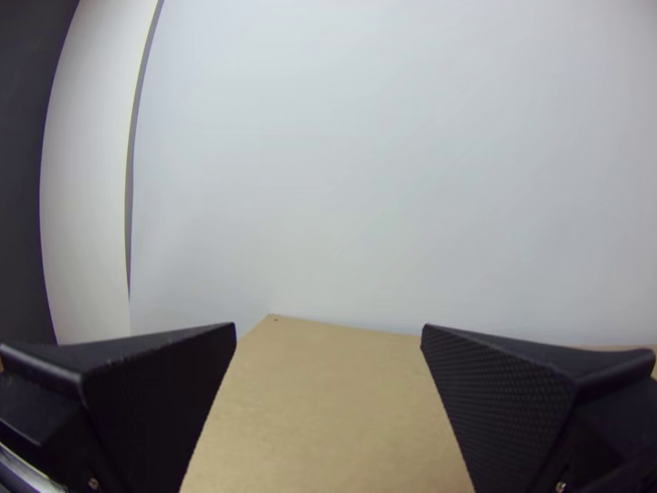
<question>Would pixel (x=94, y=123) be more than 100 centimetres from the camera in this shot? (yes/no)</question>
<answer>no</answer>
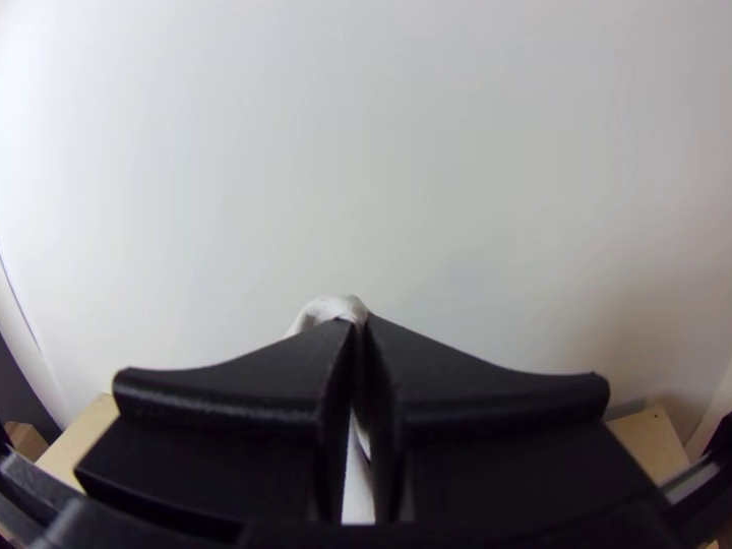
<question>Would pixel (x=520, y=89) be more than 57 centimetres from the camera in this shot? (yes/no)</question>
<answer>no</answer>
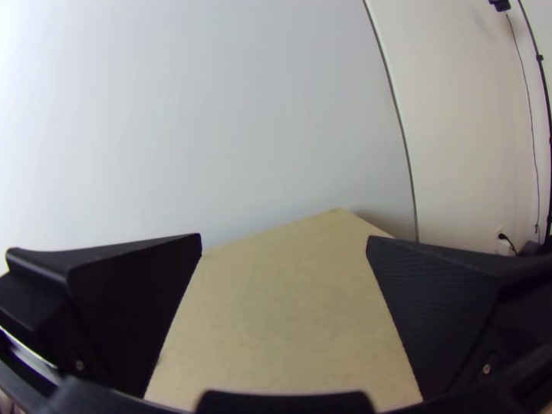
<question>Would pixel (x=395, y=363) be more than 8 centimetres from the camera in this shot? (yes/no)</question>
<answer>yes</answer>
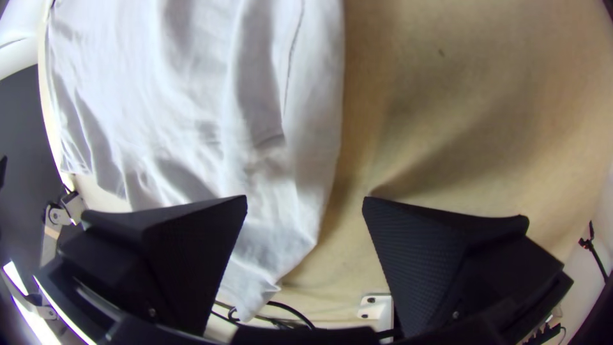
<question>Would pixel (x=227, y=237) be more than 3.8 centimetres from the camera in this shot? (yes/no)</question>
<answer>yes</answer>
